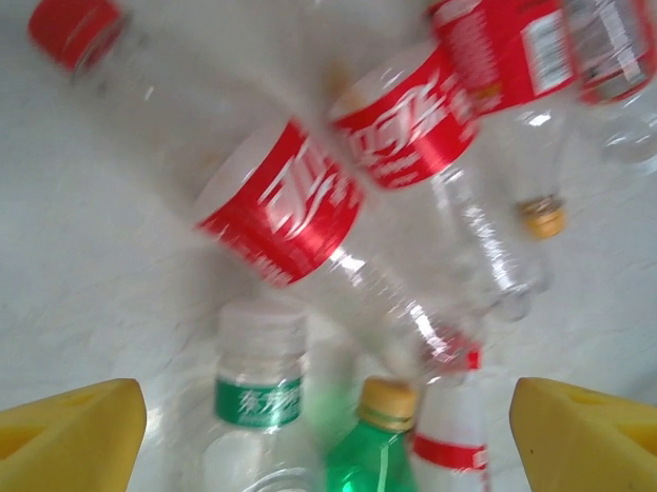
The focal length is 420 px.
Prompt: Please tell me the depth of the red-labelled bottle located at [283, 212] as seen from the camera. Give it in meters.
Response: The depth is 0.152 m.

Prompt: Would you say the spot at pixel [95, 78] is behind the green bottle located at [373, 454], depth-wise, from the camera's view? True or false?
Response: False.

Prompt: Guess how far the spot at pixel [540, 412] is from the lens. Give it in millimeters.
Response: Somewhere near 82 mm.

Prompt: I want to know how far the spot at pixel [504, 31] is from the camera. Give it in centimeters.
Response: Its depth is about 20.4 cm.

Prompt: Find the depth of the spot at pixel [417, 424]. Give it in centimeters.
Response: I'd estimate 27.0 cm.

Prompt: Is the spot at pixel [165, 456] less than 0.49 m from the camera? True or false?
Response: True.

